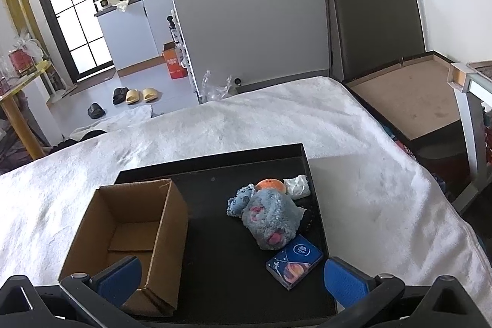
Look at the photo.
Q: If pixel rows were numbered from the bottom of the photo upward, which of the white wad or the small blue packet at pixel x=294, y=261 would sit on a higher-numbered row?
A) the white wad
B) the small blue packet
A: A
Q: Picture a shutter sliding down over the image from the top. Which gets covered first: the small blue packet at pixel x=294, y=261 or the white wad?
A) the white wad
B) the small blue packet
A: A
